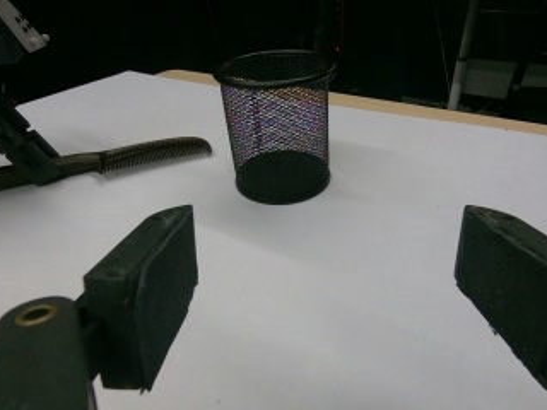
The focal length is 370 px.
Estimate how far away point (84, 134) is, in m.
0.433
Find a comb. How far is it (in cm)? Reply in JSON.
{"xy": [147, 154], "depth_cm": 36.0}
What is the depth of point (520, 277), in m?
0.074
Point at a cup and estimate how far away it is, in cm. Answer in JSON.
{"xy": [277, 123], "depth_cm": 25.9}
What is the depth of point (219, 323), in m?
0.207
